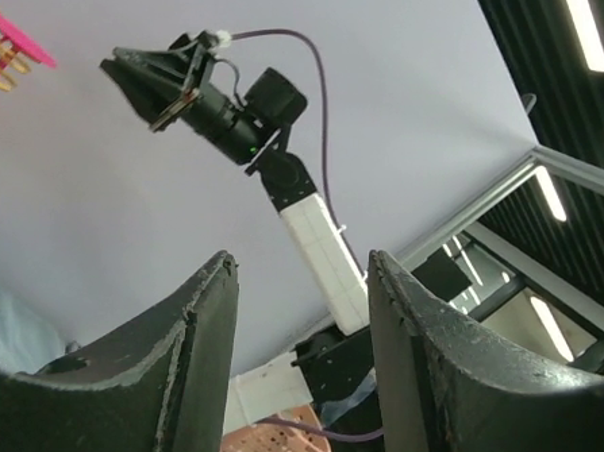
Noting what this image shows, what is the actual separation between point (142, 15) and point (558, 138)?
125.78 inches

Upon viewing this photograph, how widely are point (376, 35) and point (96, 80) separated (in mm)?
448

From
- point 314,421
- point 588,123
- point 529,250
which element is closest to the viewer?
point 314,421

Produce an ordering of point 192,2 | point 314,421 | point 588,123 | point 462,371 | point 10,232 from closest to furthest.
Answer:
point 462,371
point 192,2
point 10,232
point 314,421
point 588,123

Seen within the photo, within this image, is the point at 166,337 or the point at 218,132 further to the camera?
the point at 218,132

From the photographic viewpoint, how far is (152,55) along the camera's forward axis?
0.557 m

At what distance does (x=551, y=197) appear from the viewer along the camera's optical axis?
156.47 inches

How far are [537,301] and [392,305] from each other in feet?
16.526

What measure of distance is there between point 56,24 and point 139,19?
0.374ft

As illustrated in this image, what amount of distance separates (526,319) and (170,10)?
4.576m

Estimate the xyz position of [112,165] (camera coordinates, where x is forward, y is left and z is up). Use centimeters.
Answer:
(82.5, 29.9, 9.6)

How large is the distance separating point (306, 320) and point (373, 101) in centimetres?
45.5

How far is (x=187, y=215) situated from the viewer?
901 millimetres

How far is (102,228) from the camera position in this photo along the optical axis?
0.866 m

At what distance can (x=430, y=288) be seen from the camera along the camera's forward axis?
122.8cm

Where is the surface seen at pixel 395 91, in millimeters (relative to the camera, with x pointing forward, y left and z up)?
(911, -163, 237)

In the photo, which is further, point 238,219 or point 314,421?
point 314,421

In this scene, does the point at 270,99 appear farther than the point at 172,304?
Yes

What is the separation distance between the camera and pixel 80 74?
75.3 centimetres

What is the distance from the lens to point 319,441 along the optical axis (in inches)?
47.39

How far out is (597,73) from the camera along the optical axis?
2572mm

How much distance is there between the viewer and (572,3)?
232.1 cm

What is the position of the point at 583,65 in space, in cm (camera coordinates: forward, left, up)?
(265.4, -144.7, 82.8)
